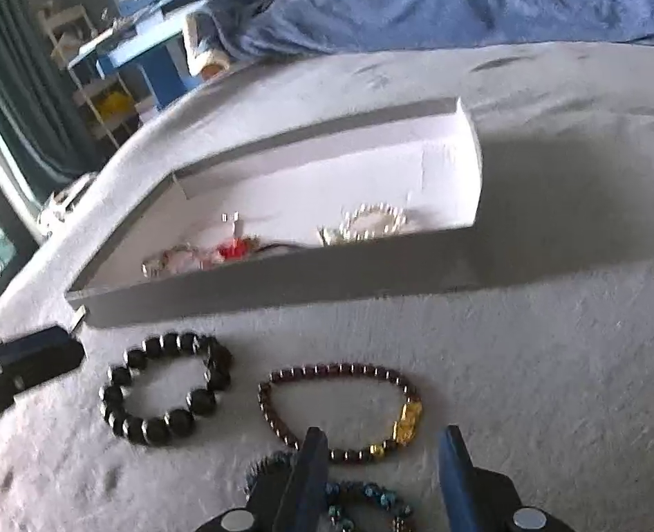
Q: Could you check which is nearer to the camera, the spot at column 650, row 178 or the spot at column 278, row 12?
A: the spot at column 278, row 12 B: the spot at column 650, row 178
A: B
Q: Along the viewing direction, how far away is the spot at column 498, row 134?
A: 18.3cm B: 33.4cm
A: B
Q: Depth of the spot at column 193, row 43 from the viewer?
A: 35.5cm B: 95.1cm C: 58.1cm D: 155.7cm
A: B
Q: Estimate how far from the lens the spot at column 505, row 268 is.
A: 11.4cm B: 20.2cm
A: B
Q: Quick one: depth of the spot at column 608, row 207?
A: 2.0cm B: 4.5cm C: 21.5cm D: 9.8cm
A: C
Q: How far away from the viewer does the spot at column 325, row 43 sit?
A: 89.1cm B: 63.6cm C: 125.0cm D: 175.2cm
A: A
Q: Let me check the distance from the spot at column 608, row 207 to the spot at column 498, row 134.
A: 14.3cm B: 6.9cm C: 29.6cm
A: A
